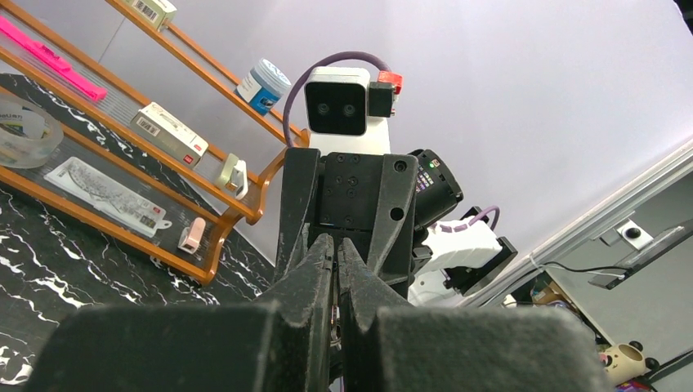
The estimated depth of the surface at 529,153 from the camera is 0.76 m.
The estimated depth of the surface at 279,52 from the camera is 0.76 m.
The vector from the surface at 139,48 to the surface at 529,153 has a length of 0.91 m.
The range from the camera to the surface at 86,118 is 0.71 m.
